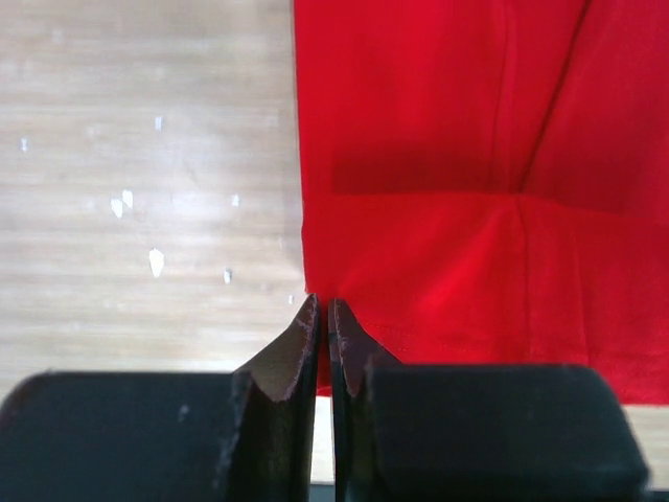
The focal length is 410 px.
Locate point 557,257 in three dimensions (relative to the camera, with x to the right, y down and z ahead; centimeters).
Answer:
(12.8, 0.3, 23.5)

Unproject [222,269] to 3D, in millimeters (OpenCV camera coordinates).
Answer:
(-75, 11, 271)

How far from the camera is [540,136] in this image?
0.728ft

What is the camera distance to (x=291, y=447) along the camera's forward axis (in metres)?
0.05

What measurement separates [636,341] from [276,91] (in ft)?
0.86

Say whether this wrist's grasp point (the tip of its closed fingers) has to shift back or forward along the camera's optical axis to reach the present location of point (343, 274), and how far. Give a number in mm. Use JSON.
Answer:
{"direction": "forward", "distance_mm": 86}

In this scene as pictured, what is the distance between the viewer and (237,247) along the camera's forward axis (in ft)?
0.86

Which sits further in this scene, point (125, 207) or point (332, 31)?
point (125, 207)

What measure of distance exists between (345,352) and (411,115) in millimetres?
165

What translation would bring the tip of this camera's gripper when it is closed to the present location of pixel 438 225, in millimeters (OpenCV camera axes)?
(60, -34, 77)

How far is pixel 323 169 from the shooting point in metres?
0.23

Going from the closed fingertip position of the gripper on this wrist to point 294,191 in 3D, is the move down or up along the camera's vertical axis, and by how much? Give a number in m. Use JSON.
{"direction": "up", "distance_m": 0.055}

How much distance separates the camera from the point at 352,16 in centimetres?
20.0

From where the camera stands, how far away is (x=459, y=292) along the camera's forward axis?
238 millimetres

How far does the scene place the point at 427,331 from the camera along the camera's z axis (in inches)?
9.76

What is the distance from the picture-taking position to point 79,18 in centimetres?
20.6

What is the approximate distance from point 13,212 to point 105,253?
5.9 cm

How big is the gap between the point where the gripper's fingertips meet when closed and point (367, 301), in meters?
0.09

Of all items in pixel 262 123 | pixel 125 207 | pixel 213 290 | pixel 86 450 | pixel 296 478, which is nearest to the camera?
pixel 86 450

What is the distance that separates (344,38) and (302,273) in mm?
141

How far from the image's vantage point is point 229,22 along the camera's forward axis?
0.676 feet

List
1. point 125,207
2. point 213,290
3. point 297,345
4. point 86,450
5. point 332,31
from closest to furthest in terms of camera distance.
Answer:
1. point 86,450
2. point 297,345
3. point 332,31
4. point 125,207
5. point 213,290

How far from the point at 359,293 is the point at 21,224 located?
0.22 metres

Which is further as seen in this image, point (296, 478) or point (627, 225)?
point (627, 225)

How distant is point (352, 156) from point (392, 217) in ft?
0.13

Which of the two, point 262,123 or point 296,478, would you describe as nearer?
point 296,478

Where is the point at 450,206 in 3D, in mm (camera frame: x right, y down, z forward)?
(63, -26, 226)
